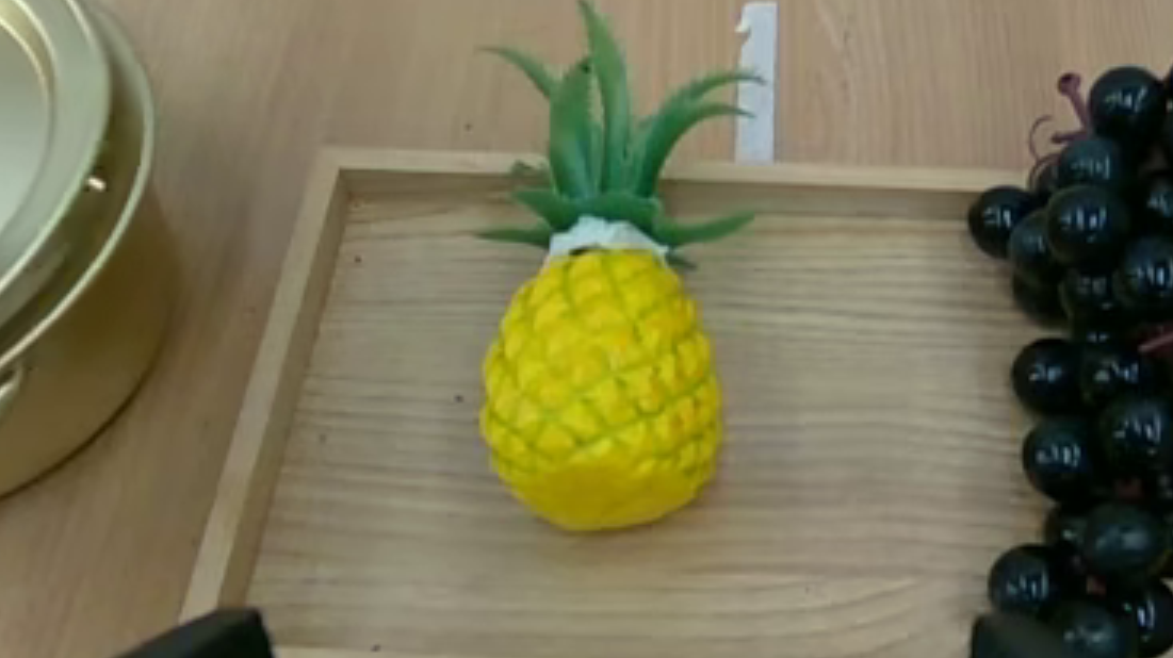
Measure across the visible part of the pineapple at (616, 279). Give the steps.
Physical size ≈ 12.5 cm
Edges: (607, 530), (624, 60)
Size in the image = √((624 − 607)² + (530 − 60)²) = 470 px
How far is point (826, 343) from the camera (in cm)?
35.3
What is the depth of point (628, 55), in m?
0.423
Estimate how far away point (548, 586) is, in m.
0.315
